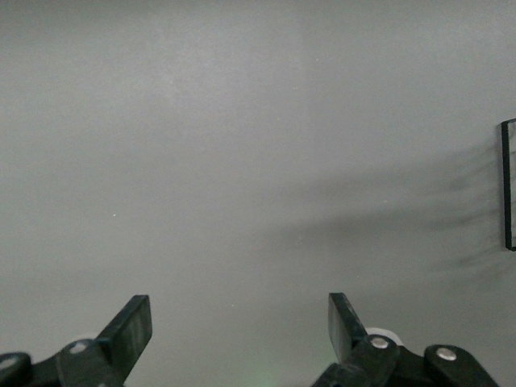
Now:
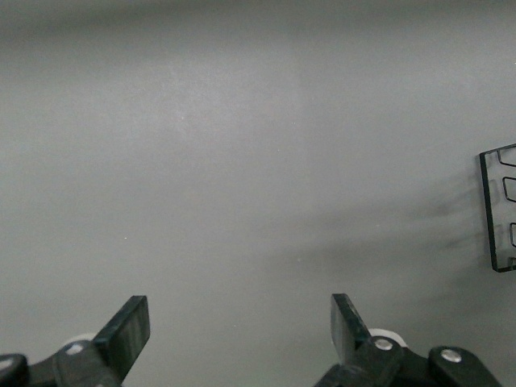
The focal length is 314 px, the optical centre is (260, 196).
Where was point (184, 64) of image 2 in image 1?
[170, 19]
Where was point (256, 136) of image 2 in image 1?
[254, 103]
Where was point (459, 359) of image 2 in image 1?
on the gripper
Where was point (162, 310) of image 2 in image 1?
[156, 288]
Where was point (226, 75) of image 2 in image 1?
[218, 32]
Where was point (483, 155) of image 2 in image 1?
[505, 124]
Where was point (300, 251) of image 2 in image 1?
[301, 228]
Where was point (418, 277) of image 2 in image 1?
[426, 256]
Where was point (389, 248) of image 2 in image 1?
[396, 226]
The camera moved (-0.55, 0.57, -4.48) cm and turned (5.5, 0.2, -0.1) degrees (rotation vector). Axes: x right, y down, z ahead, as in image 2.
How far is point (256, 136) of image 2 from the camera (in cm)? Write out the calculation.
In image 1: (254, 103)
Lens distortion: small
Without the rotation = (254, 103) rotated by (-5.5, -0.2, 0.1) degrees = (253, 135)
Disparity in x = 253 - 256 = -3 px, too small to triangulate
Depth ~ 55.4 cm
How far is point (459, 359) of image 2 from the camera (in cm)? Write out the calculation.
In image 1: it moves with the camera, so can't triangulate
Depth ~ 9.4 cm
